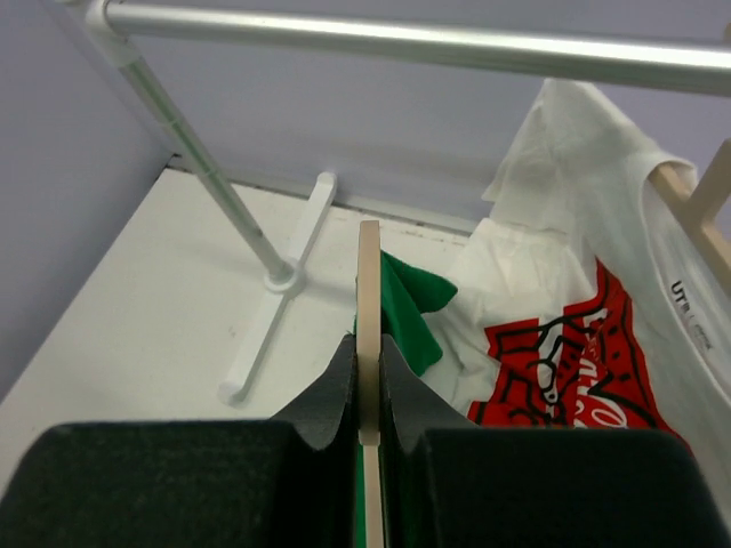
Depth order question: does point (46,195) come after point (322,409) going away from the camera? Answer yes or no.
yes
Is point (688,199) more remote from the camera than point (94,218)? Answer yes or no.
no
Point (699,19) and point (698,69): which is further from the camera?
point (699,19)
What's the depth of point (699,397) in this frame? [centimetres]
28.6
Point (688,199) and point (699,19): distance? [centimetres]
17.5
